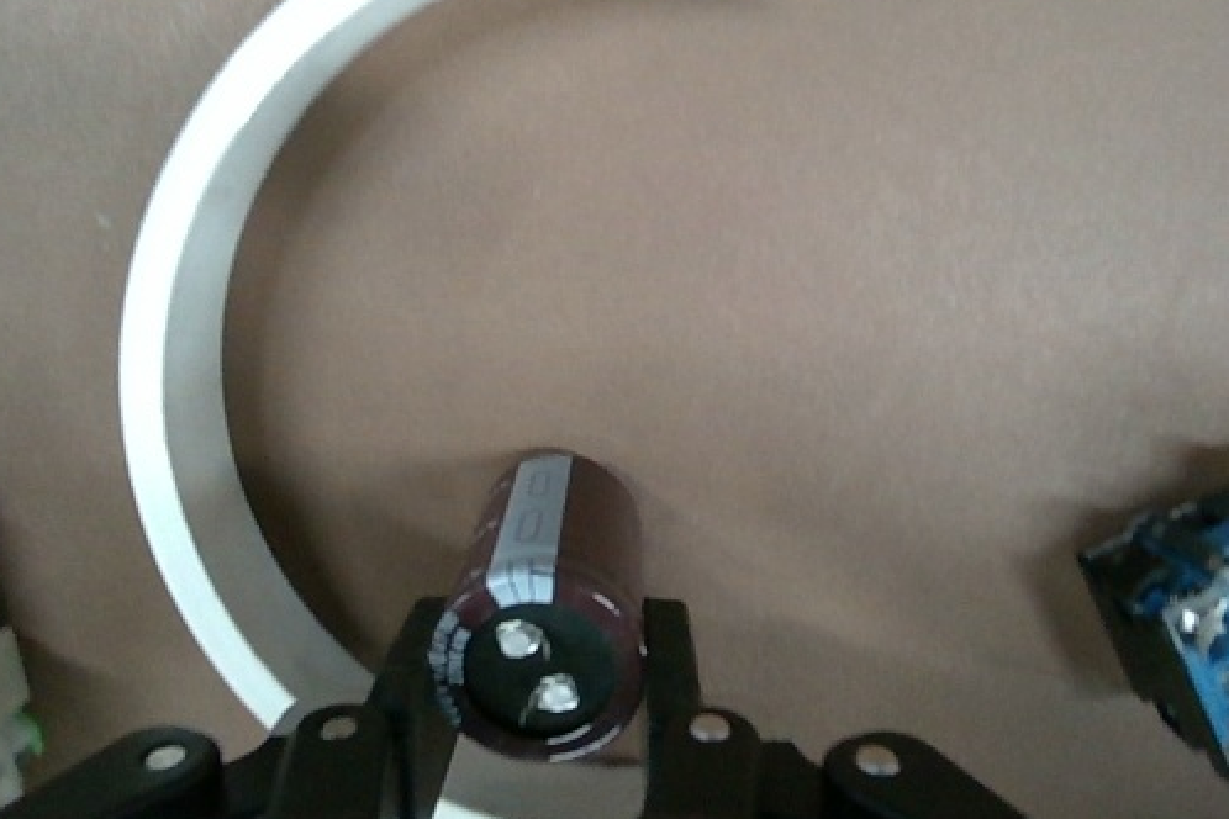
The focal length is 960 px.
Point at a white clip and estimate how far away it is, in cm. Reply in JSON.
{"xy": [176, 346], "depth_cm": 14.9}
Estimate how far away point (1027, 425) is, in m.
0.178
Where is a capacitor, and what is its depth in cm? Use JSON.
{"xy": [544, 600], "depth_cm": 12.6}
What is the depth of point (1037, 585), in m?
0.182
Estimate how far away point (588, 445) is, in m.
0.174
